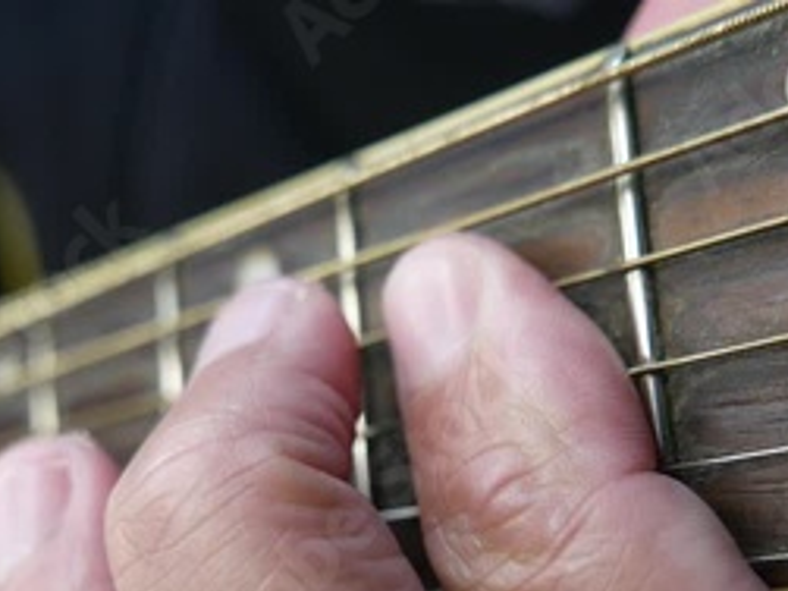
- Find the distance between the metal fret wire at (x=638, y=249) and the camera.
[a] 0.34 m [b] 1.10 m [c] 0.19 m [d] 0.61 m
- [c]
- What distance separates the surface at (x=550, y=473) from the camera?
[a] 0.18 m [b] 0.13 m
- [a]
- From where this photo was taken, how far away is the surface at (x=554, y=39)?
[a] 0.15 m [b] 0.27 m
- [b]
